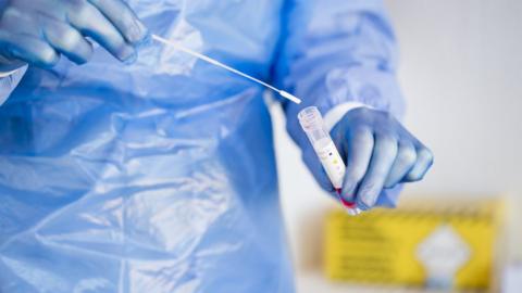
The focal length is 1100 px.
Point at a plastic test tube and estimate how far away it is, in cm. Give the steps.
Pixel: (325, 151)
Endpoints: (306, 107), (355, 214)
Span in the image = sqrt((355 - 306)^2 + (214 - 107)^2) = 118 px
Real span ≈ 10.3 cm
Distance from the camera = focal length * real span / span in the image = 1100 * 10.3 / 118 = 96.0 cm
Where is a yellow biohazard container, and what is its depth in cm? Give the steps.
Pixel: (413, 242)
Endpoints: (324, 251), (496, 236)
Span in the image = sqrt((496 - 324)^2 + (251 - 236)^2) = 173 px
Real span ≈ 24.9 cm
Distance from the camera = focal length * real span / span in the image = 1100 * 24.9 / 173 = 158.3 cm
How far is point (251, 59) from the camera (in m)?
1.075
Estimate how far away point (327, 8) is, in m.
1.135
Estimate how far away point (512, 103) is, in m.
1.551
